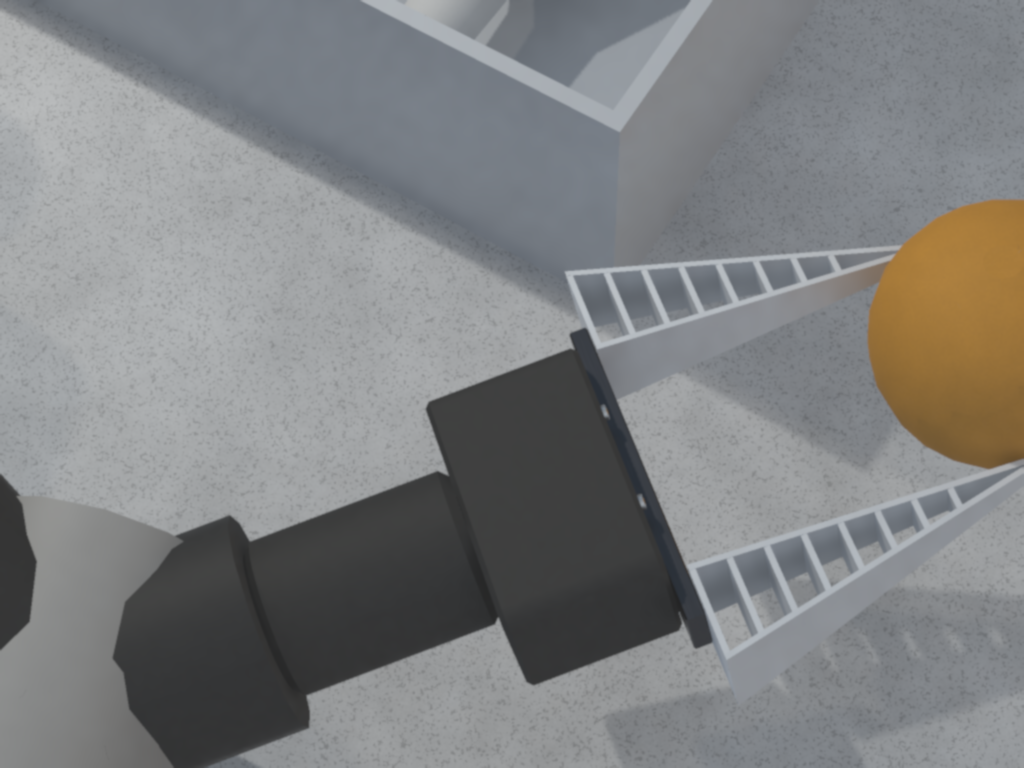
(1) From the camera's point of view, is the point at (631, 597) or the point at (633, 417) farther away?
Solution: The point at (633, 417), I'd say.
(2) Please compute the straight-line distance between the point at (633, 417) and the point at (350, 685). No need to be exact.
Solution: Around 14 centimetres, point to point.
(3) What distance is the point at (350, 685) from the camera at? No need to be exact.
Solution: The point at (350, 685) sits about 76 centimetres away.
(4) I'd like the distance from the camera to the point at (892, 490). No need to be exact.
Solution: 79 centimetres from the camera.
